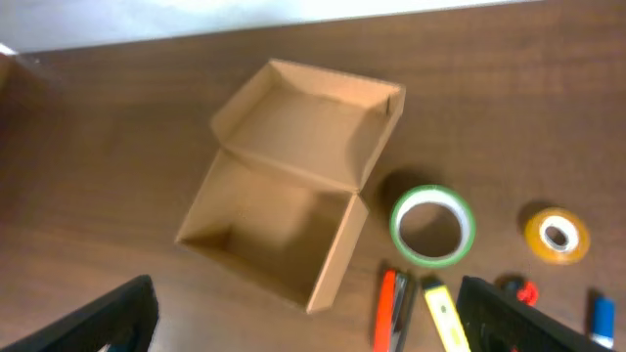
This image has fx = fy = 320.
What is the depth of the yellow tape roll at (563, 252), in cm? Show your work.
Physical span ≈ 5.8 cm
Edges: (539, 255), (577, 217)
Span in pixels = √((577 - 539)² + (255 - 217)²) = 54 px
Depth = focal length × physical span / span in pixels = 320 × 5.8 / 54 = 34.4 cm
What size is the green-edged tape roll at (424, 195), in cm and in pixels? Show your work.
Physical span ≈ 8.8 cm
Edges: (390, 226), (474, 226)
Span in pixels = 474 - 390 = 84 px
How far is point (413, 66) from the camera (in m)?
0.472
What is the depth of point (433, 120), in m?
0.439
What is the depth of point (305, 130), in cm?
40.6
